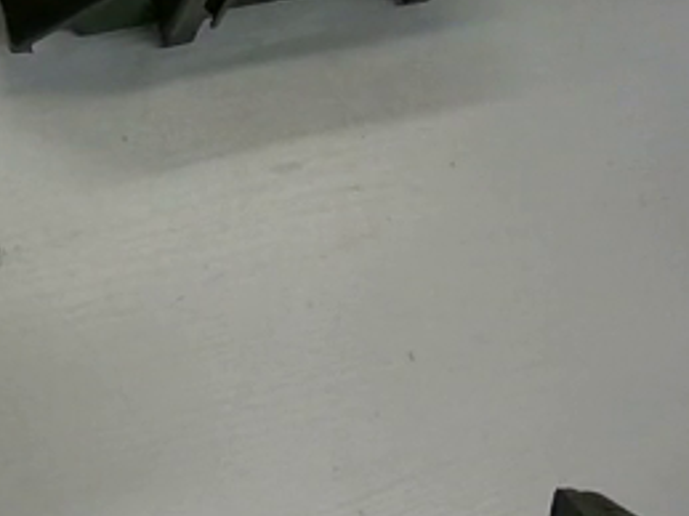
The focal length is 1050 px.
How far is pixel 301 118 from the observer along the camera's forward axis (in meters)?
0.373

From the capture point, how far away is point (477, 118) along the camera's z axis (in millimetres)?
395

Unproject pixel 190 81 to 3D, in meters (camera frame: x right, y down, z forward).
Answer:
(-0.053, -0.059, 0.362)

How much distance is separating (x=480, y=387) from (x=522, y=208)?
0.069 metres

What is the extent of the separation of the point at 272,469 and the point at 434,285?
88 millimetres

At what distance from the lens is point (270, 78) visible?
0.371 meters

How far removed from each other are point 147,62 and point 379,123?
84 millimetres

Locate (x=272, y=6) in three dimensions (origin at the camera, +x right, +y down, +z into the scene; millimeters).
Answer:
(-25, -86, 377)

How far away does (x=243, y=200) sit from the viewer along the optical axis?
36.1cm

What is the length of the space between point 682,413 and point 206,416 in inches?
7.28

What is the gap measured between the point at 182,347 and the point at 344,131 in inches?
3.79

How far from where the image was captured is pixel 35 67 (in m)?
0.347

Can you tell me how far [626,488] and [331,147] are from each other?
0.167 meters

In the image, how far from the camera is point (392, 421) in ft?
1.195

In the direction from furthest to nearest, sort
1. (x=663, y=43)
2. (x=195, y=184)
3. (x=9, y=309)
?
(x=663, y=43) > (x=195, y=184) > (x=9, y=309)

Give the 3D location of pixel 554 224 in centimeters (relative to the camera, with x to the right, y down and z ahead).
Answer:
(7.8, -1.2, 39.8)

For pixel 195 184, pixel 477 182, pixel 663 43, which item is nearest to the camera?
pixel 195 184

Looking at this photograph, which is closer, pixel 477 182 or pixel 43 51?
pixel 43 51

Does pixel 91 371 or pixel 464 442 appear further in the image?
pixel 464 442

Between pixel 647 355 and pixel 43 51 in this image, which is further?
pixel 647 355

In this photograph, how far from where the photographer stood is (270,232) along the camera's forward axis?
362 mm

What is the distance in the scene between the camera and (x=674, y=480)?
396 millimetres

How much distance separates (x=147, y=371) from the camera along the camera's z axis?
341 millimetres
